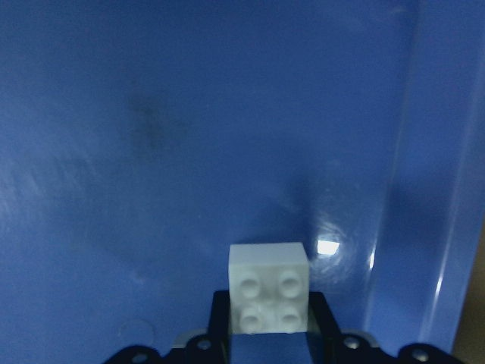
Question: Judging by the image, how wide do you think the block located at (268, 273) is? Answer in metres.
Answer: ~0.032 meters.

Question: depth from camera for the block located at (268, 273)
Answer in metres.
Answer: ~0.139 meters.

